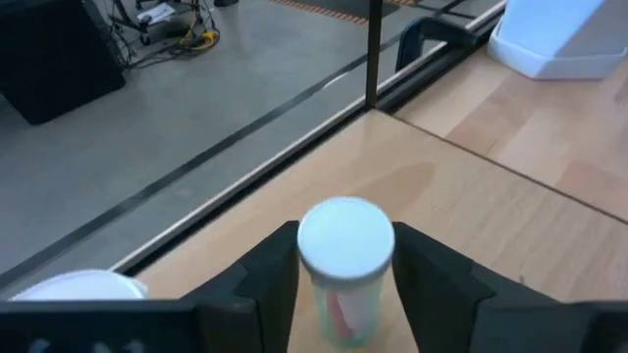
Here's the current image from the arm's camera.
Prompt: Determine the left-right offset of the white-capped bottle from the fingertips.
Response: It's 0.2 cm left.

